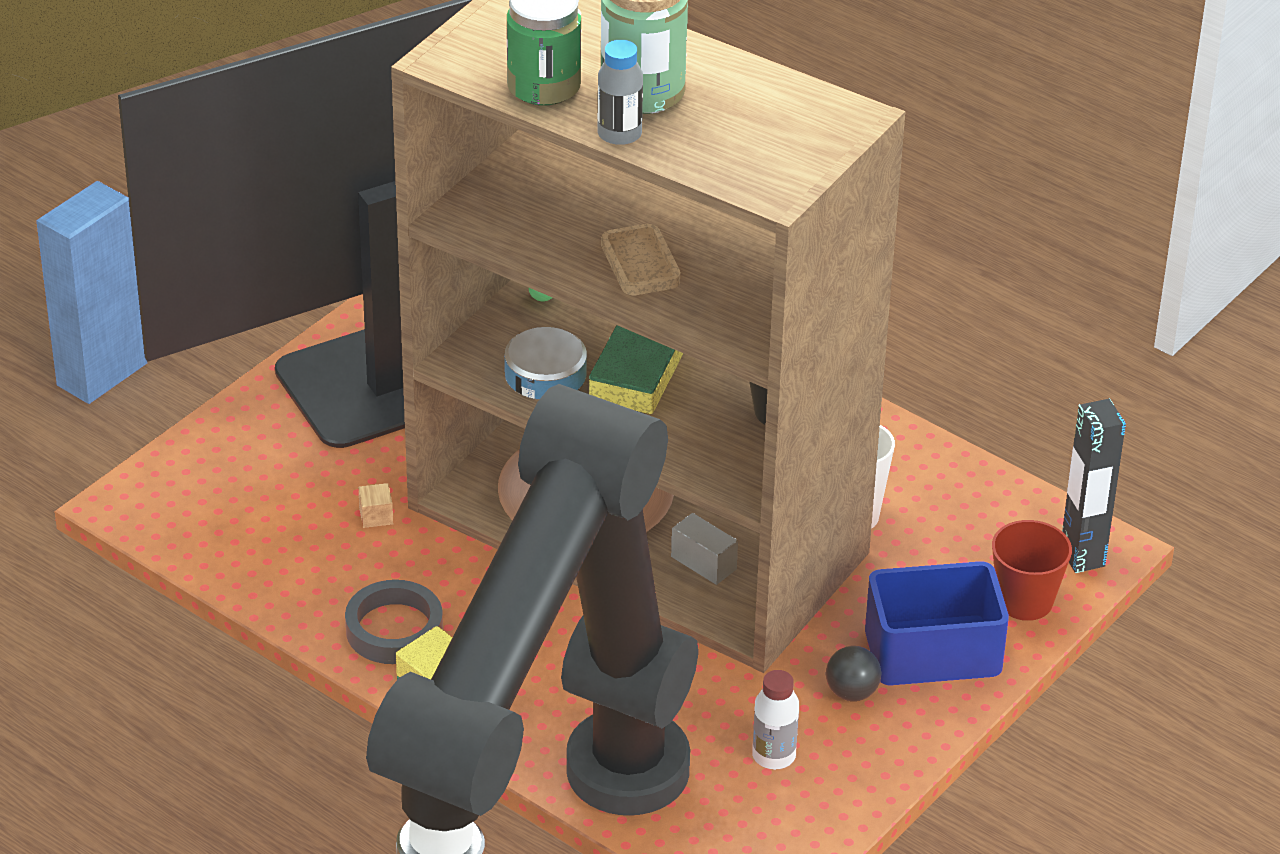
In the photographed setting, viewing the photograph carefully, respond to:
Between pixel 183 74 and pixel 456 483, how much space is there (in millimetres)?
2232

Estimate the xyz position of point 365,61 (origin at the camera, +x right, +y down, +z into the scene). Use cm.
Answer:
(-28.6, -38.1, 362.3)

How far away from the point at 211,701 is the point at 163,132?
1.37 metres

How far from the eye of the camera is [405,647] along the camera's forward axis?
3547mm

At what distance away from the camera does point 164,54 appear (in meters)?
5.80

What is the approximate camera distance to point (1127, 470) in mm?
5123

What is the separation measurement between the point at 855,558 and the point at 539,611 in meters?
0.76

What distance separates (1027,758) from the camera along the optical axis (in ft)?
15.36

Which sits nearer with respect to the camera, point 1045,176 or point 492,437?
point 492,437

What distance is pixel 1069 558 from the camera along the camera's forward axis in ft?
11.83

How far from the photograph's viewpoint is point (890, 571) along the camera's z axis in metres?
3.59

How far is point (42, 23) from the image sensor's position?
18.459 ft

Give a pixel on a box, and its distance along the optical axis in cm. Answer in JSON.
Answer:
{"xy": [1093, 483], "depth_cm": 362.1}

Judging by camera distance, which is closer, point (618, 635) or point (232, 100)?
point (618, 635)

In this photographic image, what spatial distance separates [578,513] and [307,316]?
2380 mm

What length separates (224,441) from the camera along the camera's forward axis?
12.602 ft

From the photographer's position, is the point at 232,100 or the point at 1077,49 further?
the point at 1077,49

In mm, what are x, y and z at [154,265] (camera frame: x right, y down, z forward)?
(-510, -170, 3652)
